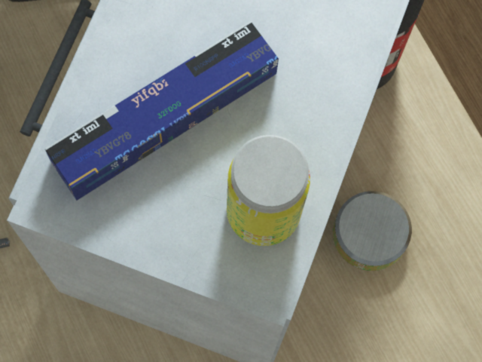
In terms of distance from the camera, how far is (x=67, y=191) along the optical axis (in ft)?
3.004

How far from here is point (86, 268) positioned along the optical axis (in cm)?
98.5

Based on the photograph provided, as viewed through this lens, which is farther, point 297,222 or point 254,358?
point 254,358

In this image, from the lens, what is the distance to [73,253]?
93.9 cm

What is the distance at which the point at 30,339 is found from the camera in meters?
1.192

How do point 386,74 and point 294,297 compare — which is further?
point 386,74

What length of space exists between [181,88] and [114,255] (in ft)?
0.488

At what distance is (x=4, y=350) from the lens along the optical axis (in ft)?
3.899

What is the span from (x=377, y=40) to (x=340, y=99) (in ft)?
0.217

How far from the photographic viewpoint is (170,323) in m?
1.112

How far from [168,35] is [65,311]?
0.387 meters

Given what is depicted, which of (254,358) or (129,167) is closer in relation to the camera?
(129,167)

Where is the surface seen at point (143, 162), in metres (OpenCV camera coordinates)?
(-0.083, -0.016, 0.925)

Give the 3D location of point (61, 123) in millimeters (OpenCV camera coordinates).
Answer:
(-154, -49, 933)

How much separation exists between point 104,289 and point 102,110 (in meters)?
0.210

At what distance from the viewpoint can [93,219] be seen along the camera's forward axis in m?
0.909

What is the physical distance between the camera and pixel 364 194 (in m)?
1.211
